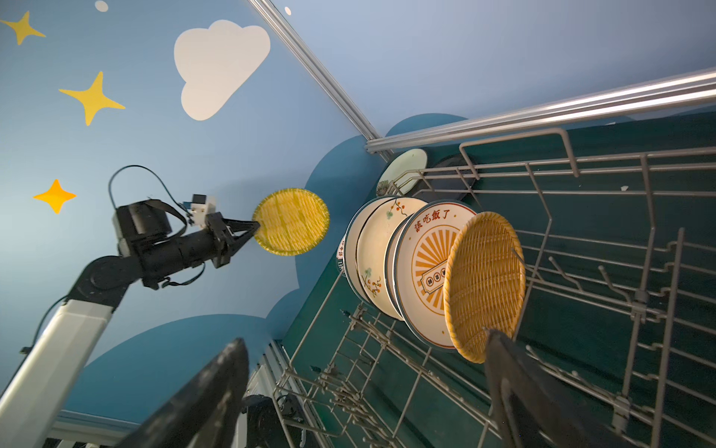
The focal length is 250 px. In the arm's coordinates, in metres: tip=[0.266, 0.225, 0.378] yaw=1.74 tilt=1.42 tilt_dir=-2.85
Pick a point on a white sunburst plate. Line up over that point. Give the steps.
White sunburst plate: pixel (431, 229)
Spot straight below the gripper: below the image
Error right in the image ≈ -0.018 m
Error up in the image ≈ 0.234 m
Image right, in the arm's axes = (cos(yaw), sin(yaw)) = (cos(1.74), sin(1.74)) = (-0.168, 0.986)
Image up, in the arm's axes = (-sin(yaw), cos(yaw)) = (-0.986, -0.168)
Move = error right × image right + error up × image up = -0.018 × (-0.168, 0.986) + 0.234 × (-0.986, -0.168) = (-0.228, -0.057) m
Goal = tip + move = (0.266, 0.225) + (-0.228, -0.057) = (0.038, 0.168) m
Distance to move = √((-0.228)² + (-0.057)²) = 0.235 m
Lined up already (within 0.02 m)? 0.235 ≥ 0.02, so no
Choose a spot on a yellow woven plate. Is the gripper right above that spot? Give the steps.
Yellow woven plate: pixel (483, 288)
Spot straight below the gripper: below the image
Error right in the image ≈ 0.008 m
Error up in the image ≈ 0.157 m
Image right, in the arm's axes = (cos(yaw), sin(yaw)) = (cos(1.74), sin(1.74)) = (-0.168, 0.986)
Image up, in the arm's axes = (-sin(yaw), cos(yaw)) = (-0.986, -0.168)
Move = error right × image right + error up × image up = 0.008 × (-0.168, 0.986) + 0.157 × (-0.986, -0.168) = (-0.156, -0.018) m
Goal = tip + move = (0.266, 0.225) + (-0.156, -0.018) = (0.110, 0.207) m
Distance to move = √((-0.156)² + (-0.018)²) = 0.157 m
Lined up (within 0.02 m)? 0.157 ≥ 0.02, so no
